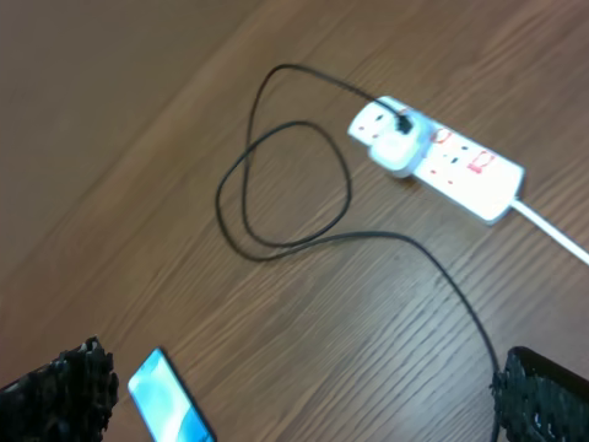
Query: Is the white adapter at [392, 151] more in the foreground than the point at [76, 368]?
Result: No.
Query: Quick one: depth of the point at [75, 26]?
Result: The point at [75, 26] sits about 57.9 centimeters away.
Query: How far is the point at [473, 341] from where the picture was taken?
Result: The depth is 38.8 centimeters.
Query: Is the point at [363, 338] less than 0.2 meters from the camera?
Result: No.
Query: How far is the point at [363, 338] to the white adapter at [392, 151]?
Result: I'd say 20.9 centimeters.
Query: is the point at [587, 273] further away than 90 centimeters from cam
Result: No.
